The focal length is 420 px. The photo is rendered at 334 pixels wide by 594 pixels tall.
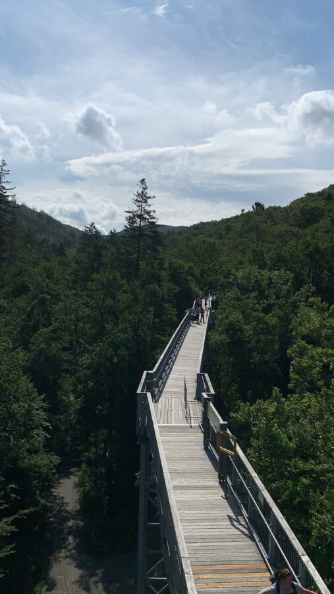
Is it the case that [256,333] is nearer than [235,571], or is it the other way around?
[235,571]

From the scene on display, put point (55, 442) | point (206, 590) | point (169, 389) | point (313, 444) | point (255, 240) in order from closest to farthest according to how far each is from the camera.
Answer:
point (206, 590)
point (313, 444)
point (169, 389)
point (55, 442)
point (255, 240)

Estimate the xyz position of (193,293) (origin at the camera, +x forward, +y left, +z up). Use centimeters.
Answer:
(3964, -246, 32)

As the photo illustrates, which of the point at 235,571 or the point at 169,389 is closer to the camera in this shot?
the point at 235,571

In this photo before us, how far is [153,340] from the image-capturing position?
2790 centimetres

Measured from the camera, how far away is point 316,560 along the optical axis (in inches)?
447

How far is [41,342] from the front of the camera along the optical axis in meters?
28.9

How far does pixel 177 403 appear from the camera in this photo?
15.9 m

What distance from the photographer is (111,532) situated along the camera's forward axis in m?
25.8

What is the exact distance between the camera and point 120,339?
26604 mm

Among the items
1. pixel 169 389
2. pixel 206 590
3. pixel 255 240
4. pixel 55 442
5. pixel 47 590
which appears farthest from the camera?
pixel 255 240

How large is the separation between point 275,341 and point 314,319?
110 inches

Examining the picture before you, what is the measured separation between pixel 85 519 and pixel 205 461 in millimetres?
18910

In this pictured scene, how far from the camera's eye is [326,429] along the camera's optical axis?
1307 cm

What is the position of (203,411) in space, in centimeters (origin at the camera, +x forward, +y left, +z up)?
(1338, -117, -364)

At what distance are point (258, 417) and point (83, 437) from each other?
17754 mm

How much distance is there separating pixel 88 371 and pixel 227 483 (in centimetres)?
1813

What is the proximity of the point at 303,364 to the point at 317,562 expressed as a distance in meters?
8.75

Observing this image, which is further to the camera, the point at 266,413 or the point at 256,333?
the point at 256,333

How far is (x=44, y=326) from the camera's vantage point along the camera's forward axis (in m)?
32.5

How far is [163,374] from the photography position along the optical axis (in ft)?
60.5

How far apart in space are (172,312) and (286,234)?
78.9 feet

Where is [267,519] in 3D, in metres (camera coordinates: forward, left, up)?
(8.24, -1.98, -4.41)
